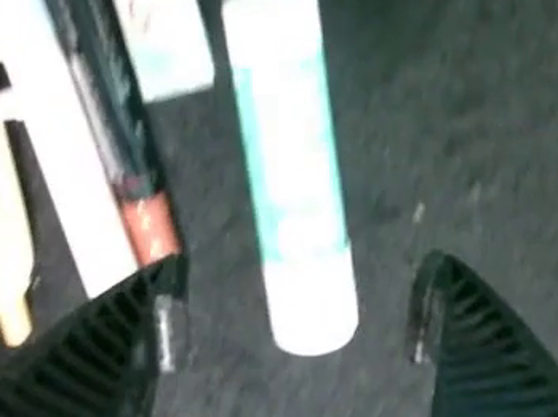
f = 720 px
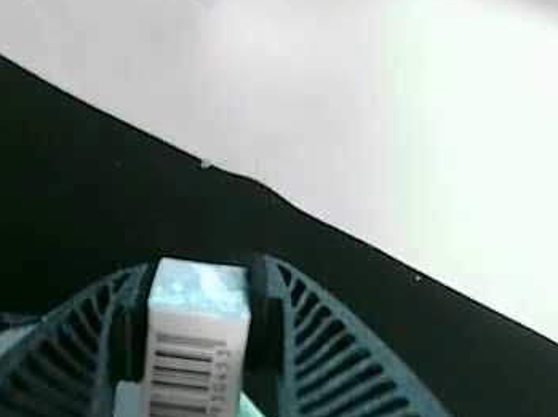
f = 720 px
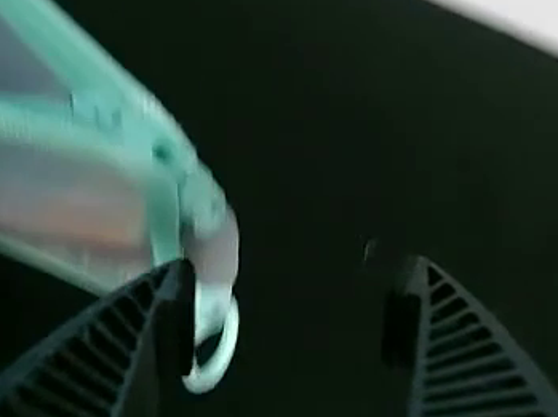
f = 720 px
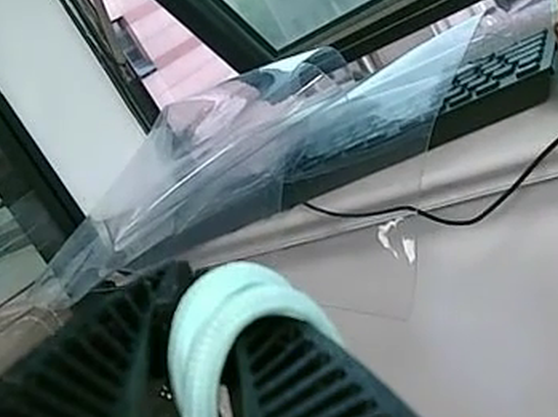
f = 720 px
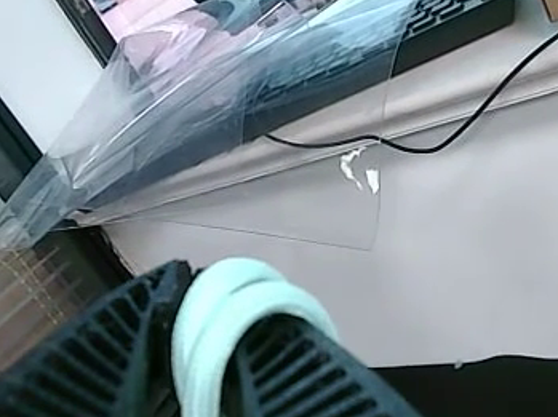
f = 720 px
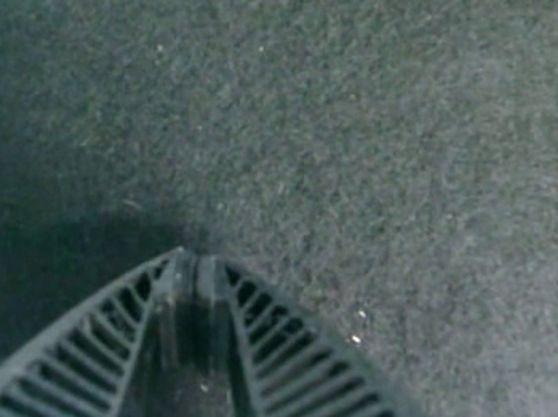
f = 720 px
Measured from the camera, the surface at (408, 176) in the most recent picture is 16 cm away.
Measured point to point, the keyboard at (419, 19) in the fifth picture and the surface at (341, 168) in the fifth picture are 11 cm apart.
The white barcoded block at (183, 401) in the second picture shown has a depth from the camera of 12 cm.
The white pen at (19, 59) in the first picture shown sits 16 cm from the camera.
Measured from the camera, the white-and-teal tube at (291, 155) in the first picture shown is 16 cm away.
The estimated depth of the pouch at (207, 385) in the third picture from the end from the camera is 11 cm.
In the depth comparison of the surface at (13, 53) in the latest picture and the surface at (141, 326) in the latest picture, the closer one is the surface at (141, 326) in the latest picture.
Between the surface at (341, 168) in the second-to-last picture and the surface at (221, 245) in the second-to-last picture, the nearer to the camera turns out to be the surface at (341, 168) in the second-to-last picture.
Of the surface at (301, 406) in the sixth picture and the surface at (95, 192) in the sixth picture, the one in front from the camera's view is the surface at (301, 406) in the sixth picture.
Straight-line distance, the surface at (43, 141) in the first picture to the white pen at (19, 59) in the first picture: 2 cm.
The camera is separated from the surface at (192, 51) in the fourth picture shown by 89 cm.
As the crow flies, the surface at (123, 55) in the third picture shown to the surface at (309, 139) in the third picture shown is 12 cm.
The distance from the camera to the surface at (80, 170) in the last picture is 16 cm.
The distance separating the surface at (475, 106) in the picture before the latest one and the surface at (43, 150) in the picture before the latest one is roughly 43 cm.
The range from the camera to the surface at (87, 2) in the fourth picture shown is 77 cm.
